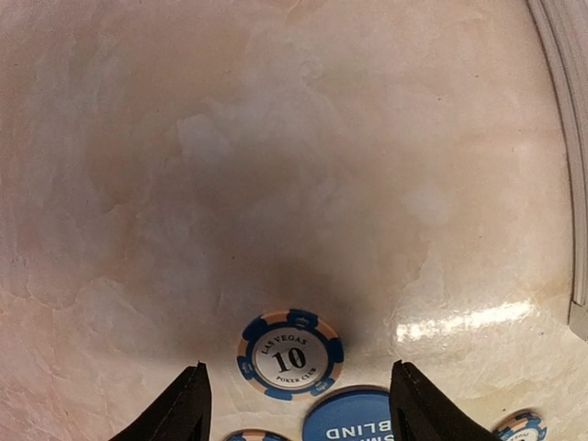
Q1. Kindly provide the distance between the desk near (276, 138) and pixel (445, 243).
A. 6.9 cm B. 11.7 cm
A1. A

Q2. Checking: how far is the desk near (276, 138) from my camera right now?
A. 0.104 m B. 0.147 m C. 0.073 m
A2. A

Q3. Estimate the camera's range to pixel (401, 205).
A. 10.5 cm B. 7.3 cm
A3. A

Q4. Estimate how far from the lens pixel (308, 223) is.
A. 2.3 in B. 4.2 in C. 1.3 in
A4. B

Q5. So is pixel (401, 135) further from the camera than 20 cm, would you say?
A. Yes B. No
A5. B

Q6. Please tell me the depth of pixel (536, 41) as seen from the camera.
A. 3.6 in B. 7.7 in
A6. A

